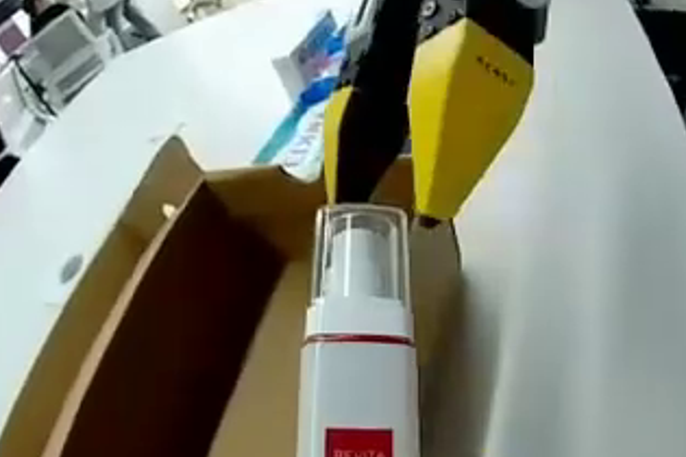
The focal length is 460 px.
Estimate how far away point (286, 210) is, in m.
0.281
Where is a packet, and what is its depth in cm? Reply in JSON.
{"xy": [303, 105], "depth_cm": 40.2}
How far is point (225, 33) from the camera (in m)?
0.753
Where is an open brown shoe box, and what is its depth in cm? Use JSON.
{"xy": [125, 388], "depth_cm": 22.4}
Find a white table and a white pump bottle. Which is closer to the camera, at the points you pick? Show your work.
White table: at (604, 320), depth ~ 23.5 cm
White pump bottle: at (358, 453), depth ~ 9.3 cm
Depths: 9.3 < 23.5
Answer: white pump bottle
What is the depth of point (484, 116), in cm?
10.5
